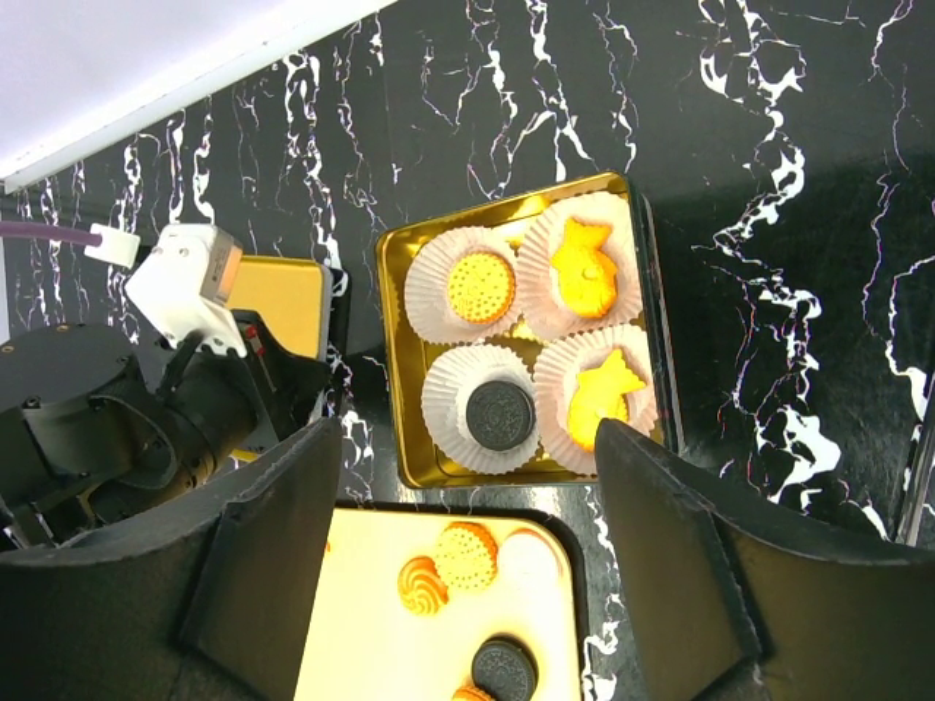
How much more must the gripper move forward for its fingers to be level with the orange cookie at pixel (424, 592), in inches? No need to be exact. -> 2 in
Which way must you shift to be aligned with the orange cookie at pixel (424, 592): left or right? -> left
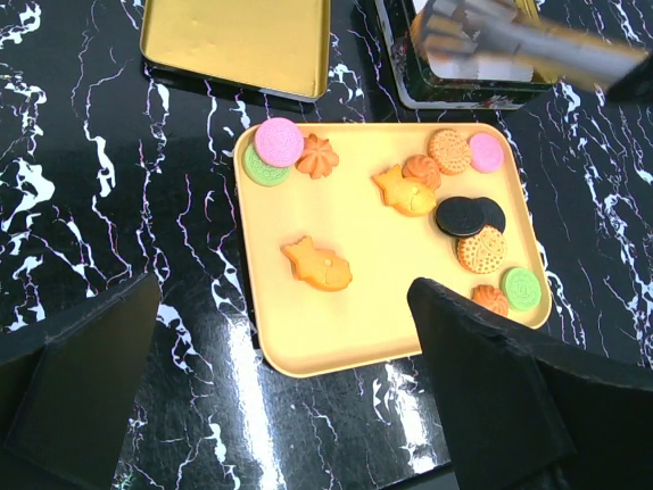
How much more must the gripper move forward for its fingers to be level with the orange cookie at pixel (449, 149), in inches? No need to be exact. -> 11 in
Which way must you shift to be aligned with the orange cookie at pixel (449, 149): left or right? -> right
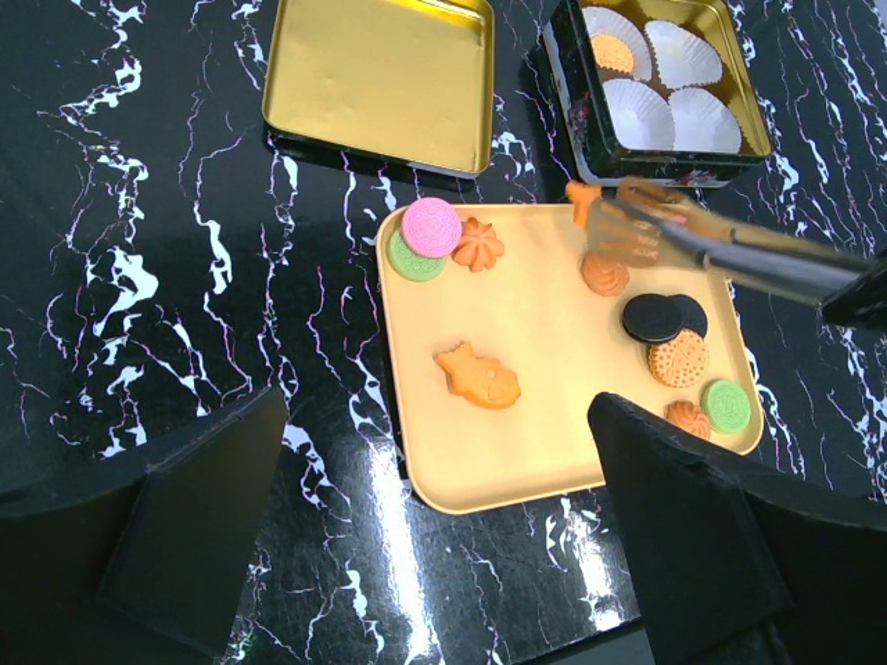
How much more must the gripper move forward for its fingers to be level with the orange cookie at pixel (679, 360), in inches? No need to be exact. -> 7 in
Which way must you shift to be aligned with the tray at pixel (528, 312): left or right? -> right
